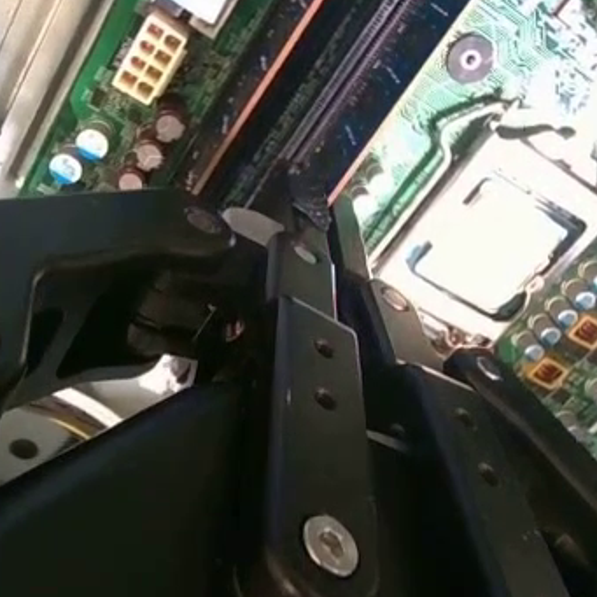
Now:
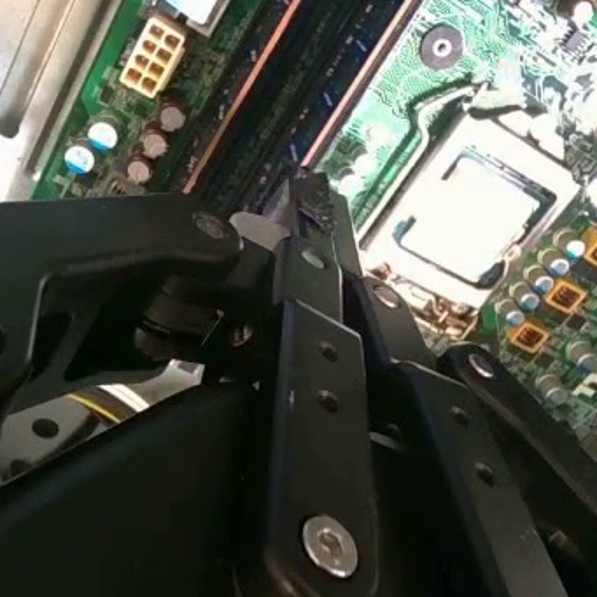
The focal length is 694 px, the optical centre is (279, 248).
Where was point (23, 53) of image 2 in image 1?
[7, 48]
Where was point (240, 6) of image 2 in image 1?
[249, 5]
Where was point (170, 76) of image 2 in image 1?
[169, 80]
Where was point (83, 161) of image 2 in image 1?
[69, 171]
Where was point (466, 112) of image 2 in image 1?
[493, 131]
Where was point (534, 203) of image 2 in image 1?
[562, 232]
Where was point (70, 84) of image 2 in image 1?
[59, 85]
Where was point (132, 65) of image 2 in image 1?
[126, 67]
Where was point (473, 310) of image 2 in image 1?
[489, 342]
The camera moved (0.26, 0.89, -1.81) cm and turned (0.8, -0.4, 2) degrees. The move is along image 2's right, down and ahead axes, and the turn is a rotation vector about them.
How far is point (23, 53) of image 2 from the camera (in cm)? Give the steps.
Match in image 1: (7, 48)
Lens distortion: small
Corrected for the turn = (7, 48) rotated by (-0.8, 0.4, -2) degrees = (7, 68)
Shift in x = 7 - 23 = -16 px
Pixels from centre = 7 - 279 = -272 px
Depth = (focal length * move right - pixels from centre * move ahead) / shift = (694 * 0.26 - (-272) * (-1.81)) / (-16) = (180.44 - 492.32) / (-16) = -311.88 / (-16) = 19.5 cm
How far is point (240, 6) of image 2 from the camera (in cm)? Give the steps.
Match in image 1: (249, 5)
Lens distortion: small
Corrected for the turn = (249, 5) rotated by (-0.8, 0.4, -2) degrees = (246, 17)
Shift in y = 17 - 6 = 11 px
Pixels from centre = 17 - 248 = -231 px
Depth = (focal length * move down - pixels from centre * move ahead) / shift = (694 * 0.89 - (-231) * (-1.81)) / 11 = (617.66 - 418.11) / 11 = 199.55 / 11 = 18.1 cm
